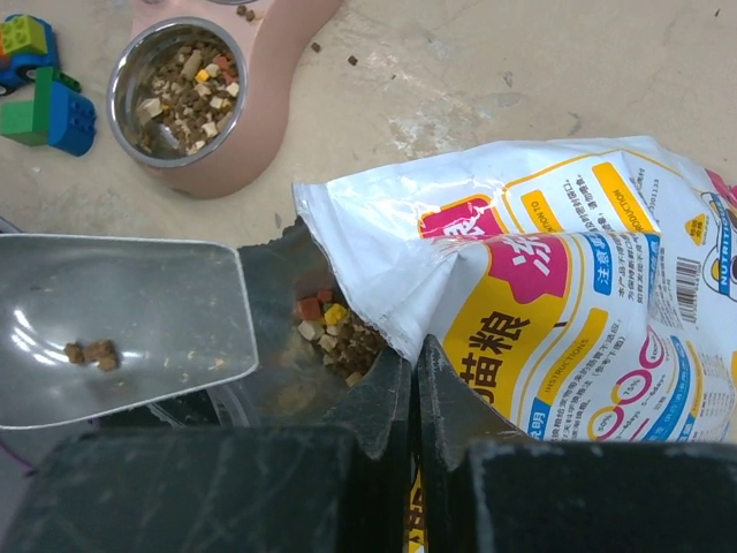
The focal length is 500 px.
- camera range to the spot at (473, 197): 170 millimeters
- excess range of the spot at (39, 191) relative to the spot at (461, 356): 386 millimeters
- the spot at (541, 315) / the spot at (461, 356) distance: 30 millimeters
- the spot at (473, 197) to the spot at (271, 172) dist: 335 millimeters
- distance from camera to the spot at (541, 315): 159 millimeters
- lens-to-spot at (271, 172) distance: 473 millimeters
